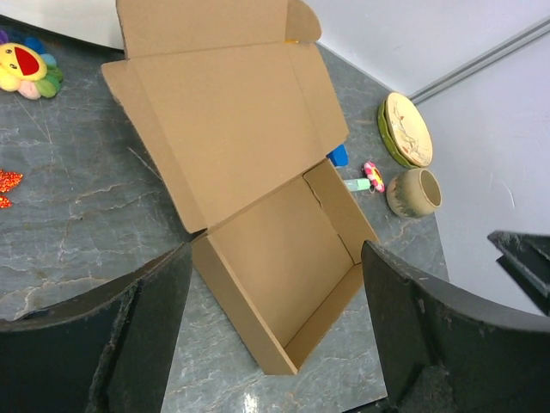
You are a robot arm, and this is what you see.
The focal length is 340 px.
**how much do we shift the wrist sideways to center the fingers on the cardboard at 222,86
a: right 6.5 centimetres
b: left 6.5 centimetres**
b: left 6.5 centimetres

**Along the approach axis only, how far from the fingertips to the cardboard at 222,86?
a: 105.5 centimetres
b: 54.2 centimetres
c: 27.8 centimetres
d: 14.3 centimetres**
c: 27.8 centimetres

